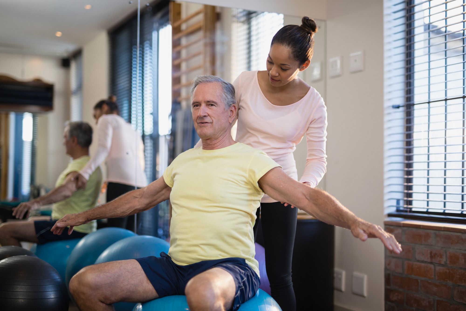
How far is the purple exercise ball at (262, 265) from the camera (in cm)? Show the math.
Edge pixels: (258, 243), (265, 291)
True size ~ 26.1 cm
Apparent size = sqrt((265 - 258)**2 + (291 - 243)**2) = 49 px
Focal length ~ 440 px
Depth = focal length * true size / apparent size = 440 * 26.1 / 49 = 234.4 cm
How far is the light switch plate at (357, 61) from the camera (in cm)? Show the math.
Edge pixels: (356, 52), (356, 72)
True size ~ 12.5 cm
Apparent size = 72 - 52 = 20 px
Depth = focal length * true size / apparent size = 440 * 12.5 / 20 = 275.0 cm
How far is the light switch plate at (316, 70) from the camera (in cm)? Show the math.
Edge pixels: (315, 62), (315, 81)
True size ~ 12.9 cm
Apparent size = 81 - 62 = 19 px
Depth = focal length * true size / apparent size = 440 * 12.9 / 19 = 298.7 cm
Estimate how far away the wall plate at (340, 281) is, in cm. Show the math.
Edge pixels: (339, 269), (339, 291)
True size ~ 14.2 cm
Apparent size = 291 - 269 = 22 px
Depth = focal length * true size / apparent size = 440 * 14.2 / 22 = 284.0 cm
